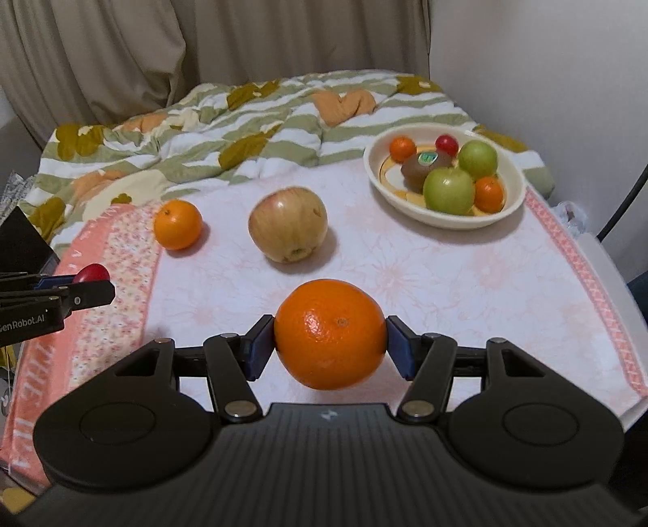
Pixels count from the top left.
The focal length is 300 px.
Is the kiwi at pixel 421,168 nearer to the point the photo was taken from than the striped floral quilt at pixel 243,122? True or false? True.
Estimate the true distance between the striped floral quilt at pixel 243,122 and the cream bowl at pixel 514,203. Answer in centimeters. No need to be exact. Approx. 86 cm.
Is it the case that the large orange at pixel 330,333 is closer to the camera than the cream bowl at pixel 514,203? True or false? True.
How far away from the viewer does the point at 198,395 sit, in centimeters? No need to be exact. Approx. 21 cm.
